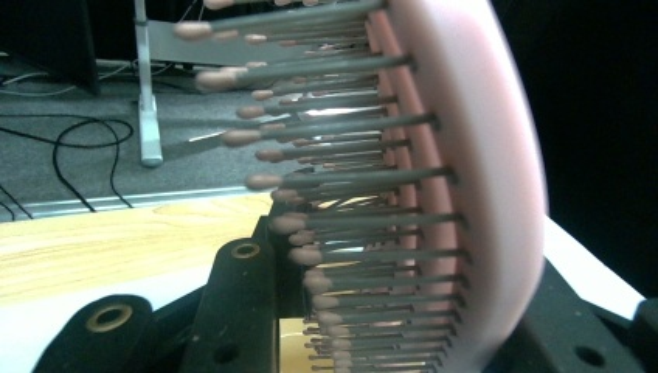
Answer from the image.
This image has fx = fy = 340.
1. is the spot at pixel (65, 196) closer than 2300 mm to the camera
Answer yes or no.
yes
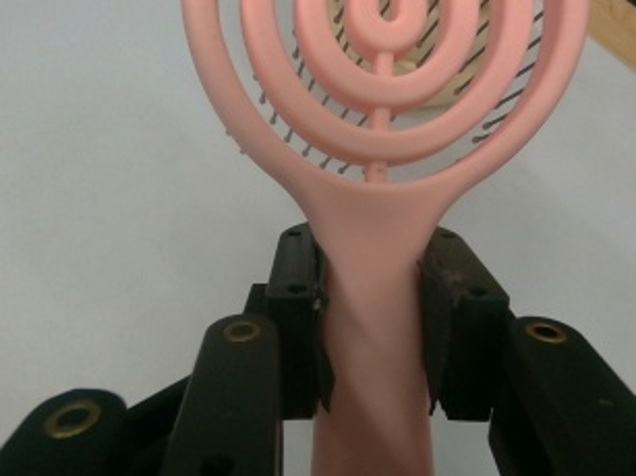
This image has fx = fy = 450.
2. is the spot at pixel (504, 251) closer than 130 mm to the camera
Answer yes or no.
no
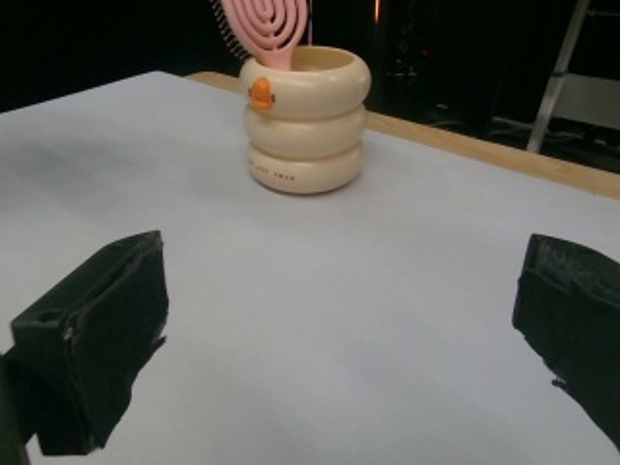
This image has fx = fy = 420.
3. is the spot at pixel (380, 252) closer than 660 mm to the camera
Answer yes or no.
yes
